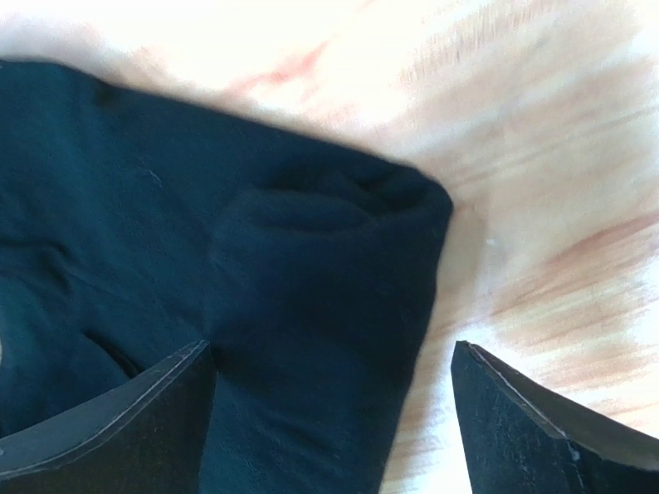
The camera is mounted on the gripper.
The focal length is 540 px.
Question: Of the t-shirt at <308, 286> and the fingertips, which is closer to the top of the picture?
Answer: The t-shirt at <308, 286> is closer to the top edge than the fingertips.

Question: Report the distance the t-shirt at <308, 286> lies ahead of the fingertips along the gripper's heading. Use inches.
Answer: Something like 0.9 in.

